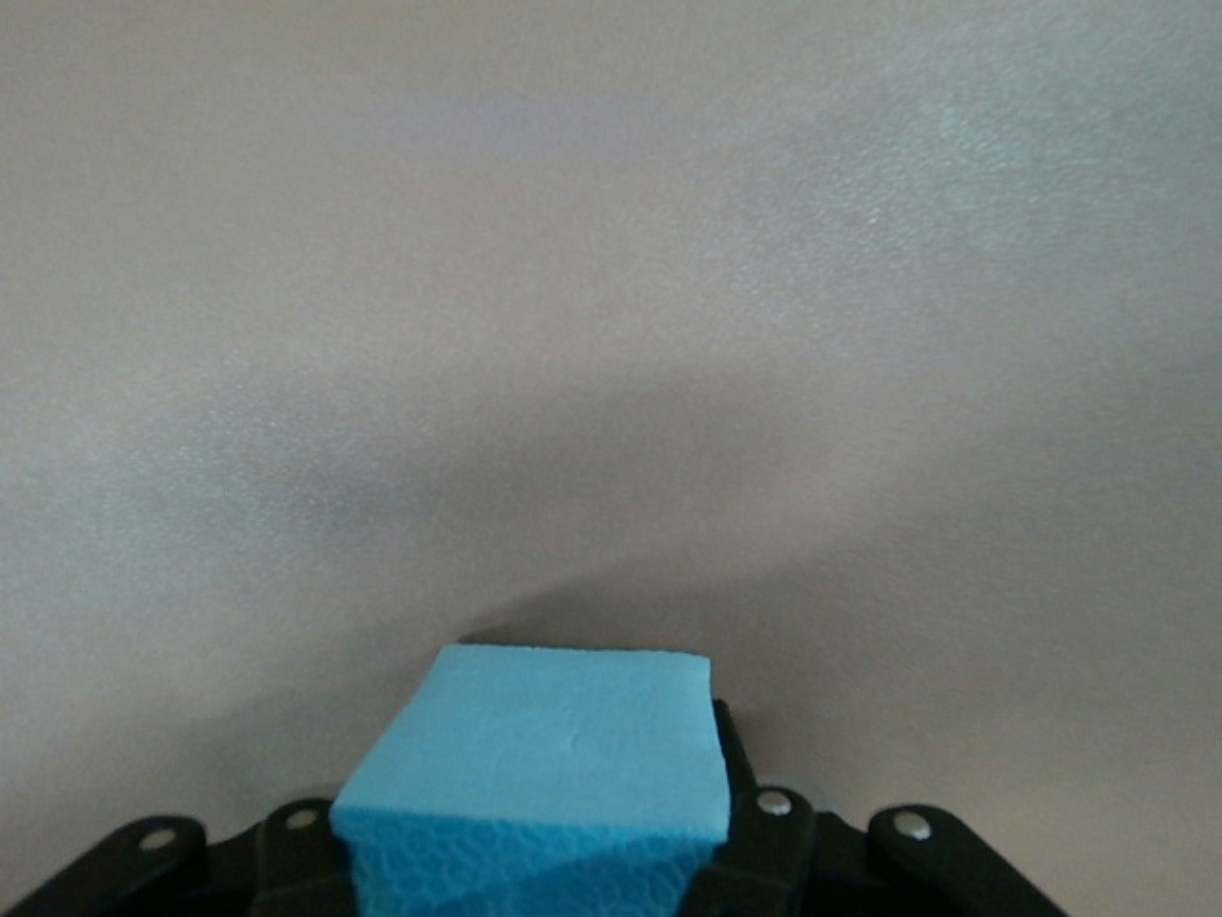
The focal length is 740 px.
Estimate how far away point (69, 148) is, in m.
0.147
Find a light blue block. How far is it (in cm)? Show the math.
Pixel: (545, 782)
Endpoints: (350, 781), (726, 781)
Size in pixels = 726 - 350 = 376 px
Actual size ~ 5.7 cm
Distance = focal length * actual size / size in pixels = 740 * 5.7 / 376 = 11.2 cm
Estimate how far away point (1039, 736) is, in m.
0.157
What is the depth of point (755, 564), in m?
0.154
